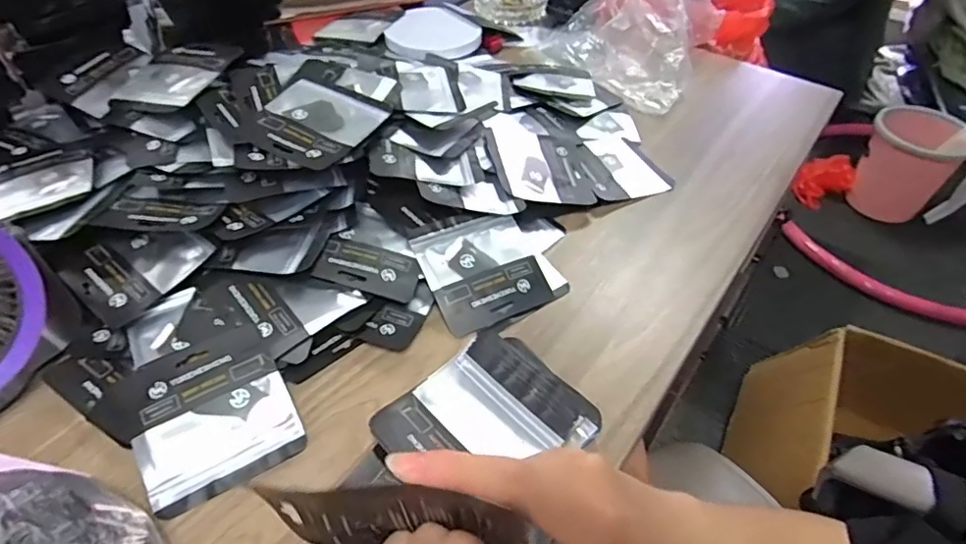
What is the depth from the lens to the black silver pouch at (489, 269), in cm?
50.2
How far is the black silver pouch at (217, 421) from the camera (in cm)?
40.1
